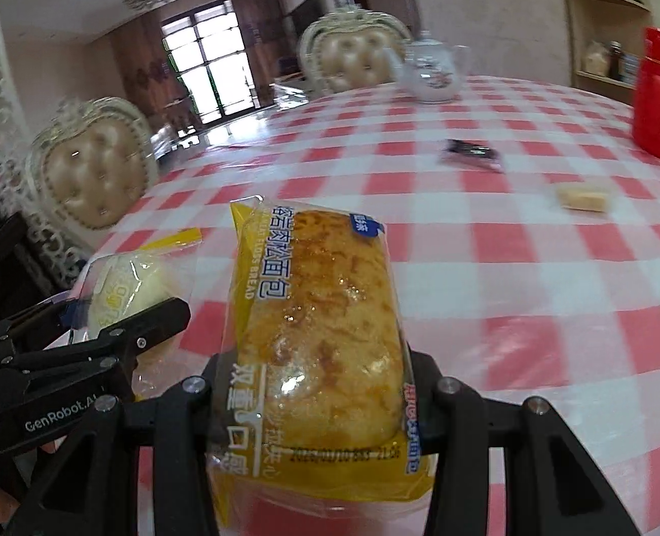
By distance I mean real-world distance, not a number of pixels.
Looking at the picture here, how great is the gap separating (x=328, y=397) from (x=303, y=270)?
0.142 feet

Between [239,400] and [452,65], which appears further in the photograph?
[452,65]

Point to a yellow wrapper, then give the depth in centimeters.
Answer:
(318, 317), 9.3 centimeters

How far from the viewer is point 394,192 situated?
0.33 metres

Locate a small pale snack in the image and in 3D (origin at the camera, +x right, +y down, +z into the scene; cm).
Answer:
[582, 195], at (25.7, -6.8, 23.4)

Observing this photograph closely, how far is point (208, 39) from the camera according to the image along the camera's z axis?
369.1cm

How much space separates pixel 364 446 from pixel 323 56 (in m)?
1.37

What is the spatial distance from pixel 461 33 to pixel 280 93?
3.08m

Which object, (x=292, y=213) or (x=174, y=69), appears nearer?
(x=292, y=213)

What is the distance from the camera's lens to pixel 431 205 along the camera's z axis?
29.5 cm

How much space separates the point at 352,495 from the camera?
6.6 centimetres

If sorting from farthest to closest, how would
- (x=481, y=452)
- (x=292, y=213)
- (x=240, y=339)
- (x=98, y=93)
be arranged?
(x=98, y=93) → (x=292, y=213) → (x=240, y=339) → (x=481, y=452)

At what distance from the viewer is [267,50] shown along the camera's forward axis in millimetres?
3999

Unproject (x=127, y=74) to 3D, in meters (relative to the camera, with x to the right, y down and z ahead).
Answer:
(-3.234, -3.035, 3.491)

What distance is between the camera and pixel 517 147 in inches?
14.34

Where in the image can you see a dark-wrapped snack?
(473, 152)

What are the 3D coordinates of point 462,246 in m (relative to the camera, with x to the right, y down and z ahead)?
(0.110, -0.016, 0.243)

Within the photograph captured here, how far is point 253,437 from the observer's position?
2.71 inches

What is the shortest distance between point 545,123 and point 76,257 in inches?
90.96

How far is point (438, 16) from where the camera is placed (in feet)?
3.89
